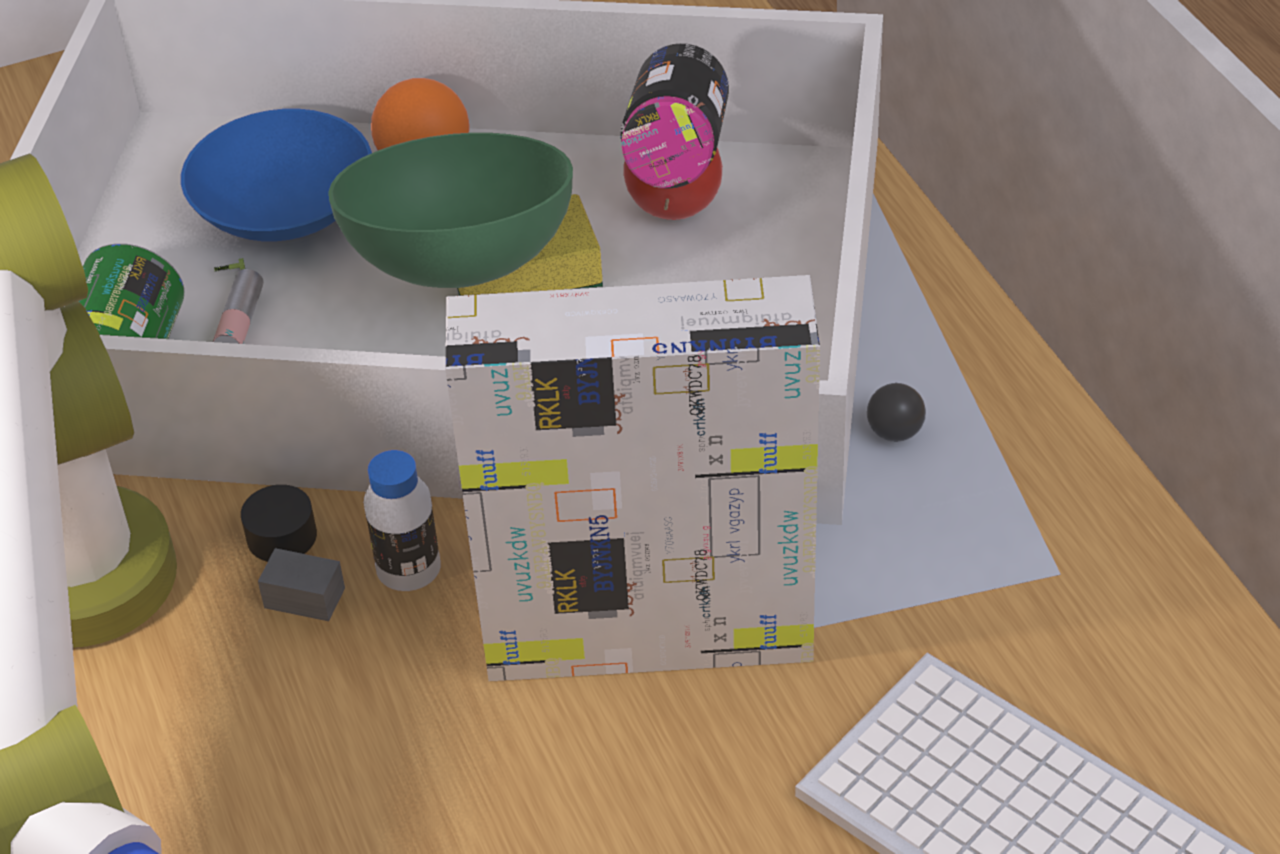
the battery at <239, 307> z-depth = 1.7 metres
camera range to the surface at <16, 289> = 1.3 metres
the bowl at <451, 199> distance from viewpoint = 1.7 metres
the cap at <278, 521> distance from viewpoint = 1.5 metres
depth to the surface at <574, 619> = 1.4 metres
the ball at <896, 412> z-depth = 1.5 metres
the surface at <464, 774> distance from lens = 1.4 metres
estimated depth of the surface at <385, 188> = 1.7 metres
